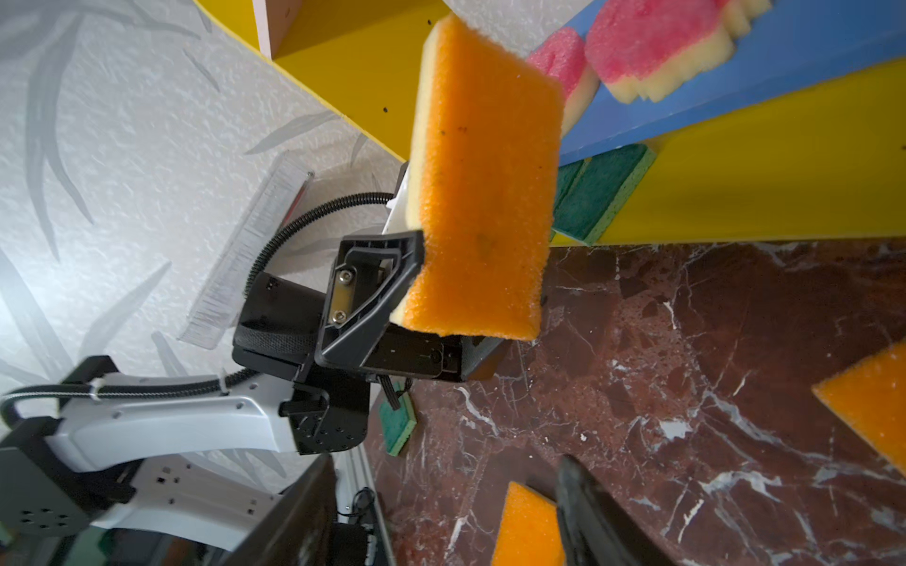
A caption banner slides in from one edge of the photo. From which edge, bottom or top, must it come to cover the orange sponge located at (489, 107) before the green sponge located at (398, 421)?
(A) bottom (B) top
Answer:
B
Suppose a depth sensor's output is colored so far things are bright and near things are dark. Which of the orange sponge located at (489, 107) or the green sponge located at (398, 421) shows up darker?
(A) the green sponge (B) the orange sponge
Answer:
B
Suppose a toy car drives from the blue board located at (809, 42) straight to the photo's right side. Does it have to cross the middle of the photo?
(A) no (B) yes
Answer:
A
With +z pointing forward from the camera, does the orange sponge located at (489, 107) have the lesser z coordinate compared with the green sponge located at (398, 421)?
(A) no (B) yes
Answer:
B
